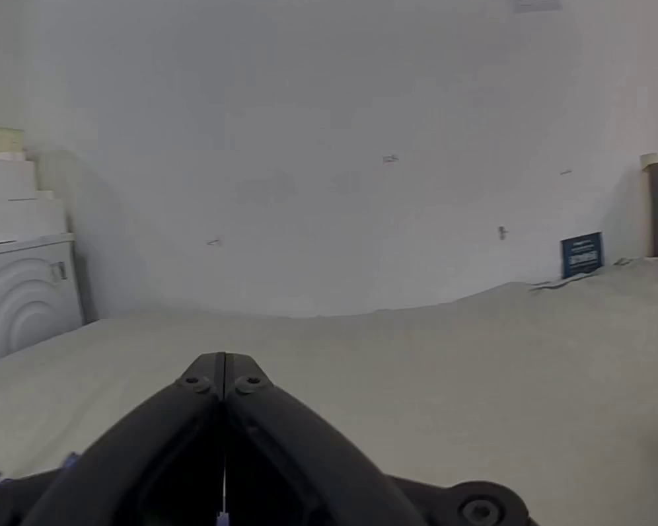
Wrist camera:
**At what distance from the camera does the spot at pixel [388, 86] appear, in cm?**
112.6

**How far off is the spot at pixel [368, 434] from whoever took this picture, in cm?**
55.1

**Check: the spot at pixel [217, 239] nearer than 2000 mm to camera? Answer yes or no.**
Yes.

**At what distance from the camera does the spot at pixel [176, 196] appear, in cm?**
126.8

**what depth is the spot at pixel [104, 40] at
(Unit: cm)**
116.8

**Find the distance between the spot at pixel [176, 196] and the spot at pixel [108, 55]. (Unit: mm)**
702

